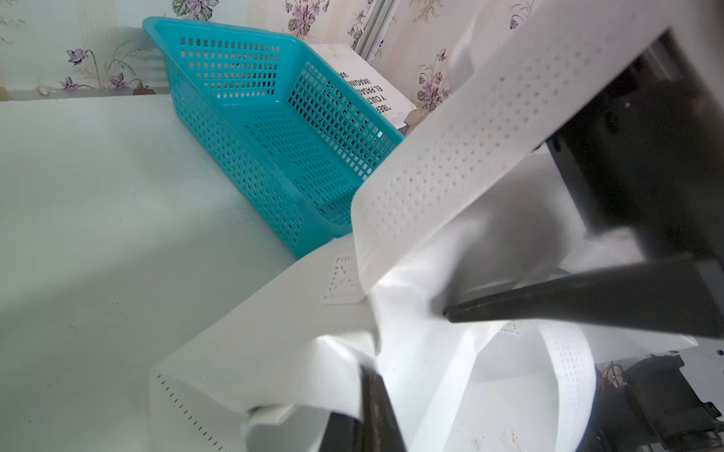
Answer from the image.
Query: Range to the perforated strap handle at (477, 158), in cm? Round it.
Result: 9 cm
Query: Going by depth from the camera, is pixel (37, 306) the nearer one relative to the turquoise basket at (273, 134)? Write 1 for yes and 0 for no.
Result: 1
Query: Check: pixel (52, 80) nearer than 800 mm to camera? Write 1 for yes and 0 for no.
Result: 1
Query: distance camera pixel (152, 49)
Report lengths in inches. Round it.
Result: 17 in
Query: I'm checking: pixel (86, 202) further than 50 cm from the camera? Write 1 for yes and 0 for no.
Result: 0
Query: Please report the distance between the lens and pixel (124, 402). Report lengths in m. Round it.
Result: 0.23 m
